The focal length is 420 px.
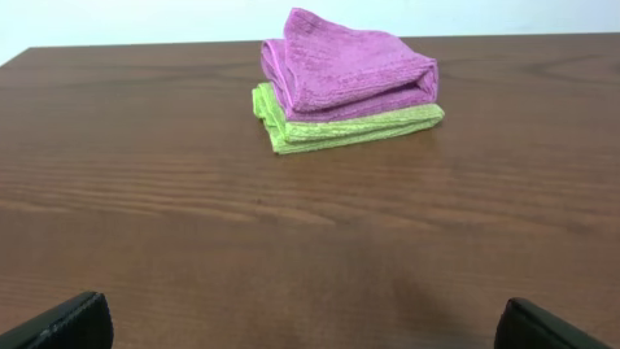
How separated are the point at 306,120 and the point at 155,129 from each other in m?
0.18

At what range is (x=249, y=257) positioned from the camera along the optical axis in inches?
11.74

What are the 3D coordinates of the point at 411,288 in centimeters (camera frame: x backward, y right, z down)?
(-26.9, 6.4, 7.2)

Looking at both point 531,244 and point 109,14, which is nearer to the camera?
point 531,244

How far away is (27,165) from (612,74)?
2.023 ft

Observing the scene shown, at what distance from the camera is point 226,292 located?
0.28 meters

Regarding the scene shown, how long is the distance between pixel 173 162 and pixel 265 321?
0.20 meters

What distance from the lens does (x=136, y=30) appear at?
647mm

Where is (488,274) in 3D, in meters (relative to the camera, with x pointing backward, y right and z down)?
(-0.273, 0.114, 0.064)

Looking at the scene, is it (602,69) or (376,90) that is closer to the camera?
(376,90)

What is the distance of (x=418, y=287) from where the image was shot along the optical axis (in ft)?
0.89

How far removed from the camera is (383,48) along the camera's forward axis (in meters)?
0.39

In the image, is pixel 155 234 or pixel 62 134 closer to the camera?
pixel 155 234

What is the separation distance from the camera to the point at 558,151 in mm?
365

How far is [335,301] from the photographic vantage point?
266 millimetres

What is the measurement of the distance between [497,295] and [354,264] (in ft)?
0.29

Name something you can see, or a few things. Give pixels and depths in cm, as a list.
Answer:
- folded pale green cloth [350, 130]: 37.8 cm
- folded purple cloth [350, 64]: 37.8 cm

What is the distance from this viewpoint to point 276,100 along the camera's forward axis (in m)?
0.41
